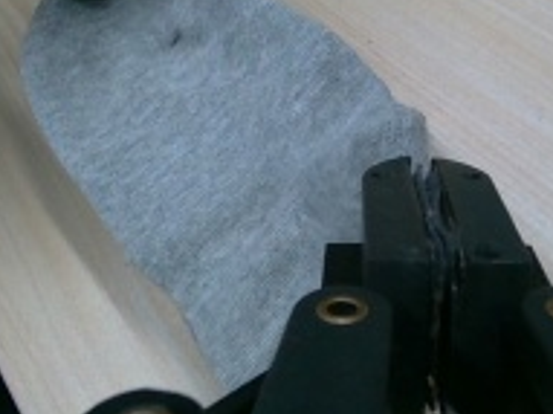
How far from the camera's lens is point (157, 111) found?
0.186 metres

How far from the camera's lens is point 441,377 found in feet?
0.267

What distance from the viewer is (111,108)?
0.616ft

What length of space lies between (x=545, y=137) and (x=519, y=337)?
0.421 feet

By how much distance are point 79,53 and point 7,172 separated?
62 mm

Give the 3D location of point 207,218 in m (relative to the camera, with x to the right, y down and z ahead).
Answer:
(-0.017, 0.003, 0.171)

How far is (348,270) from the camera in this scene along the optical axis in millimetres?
86

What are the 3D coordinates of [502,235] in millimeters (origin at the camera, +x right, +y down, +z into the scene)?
(29, 4, 77)

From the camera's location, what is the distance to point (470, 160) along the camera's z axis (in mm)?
184

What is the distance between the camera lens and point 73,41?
19.2 cm

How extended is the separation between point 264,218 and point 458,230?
91 mm

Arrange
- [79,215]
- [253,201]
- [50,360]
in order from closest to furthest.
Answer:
[253,201] < [50,360] < [79,215]

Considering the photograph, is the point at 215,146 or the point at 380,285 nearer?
the point at 380,285

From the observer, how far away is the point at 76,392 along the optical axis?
184 mm

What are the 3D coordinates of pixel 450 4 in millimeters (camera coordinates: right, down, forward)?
(62, -73, 216)

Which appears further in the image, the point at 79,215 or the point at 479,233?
the point at 79,215

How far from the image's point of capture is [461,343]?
0.245 feet

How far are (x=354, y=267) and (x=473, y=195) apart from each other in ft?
0.066

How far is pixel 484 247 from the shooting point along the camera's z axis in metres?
0.075

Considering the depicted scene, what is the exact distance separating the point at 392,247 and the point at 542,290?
0.019 metres

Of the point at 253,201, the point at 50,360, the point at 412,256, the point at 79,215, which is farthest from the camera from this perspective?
the point at 79,215

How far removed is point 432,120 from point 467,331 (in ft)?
0.426

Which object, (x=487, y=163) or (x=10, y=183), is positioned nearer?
(x=487, y=163)
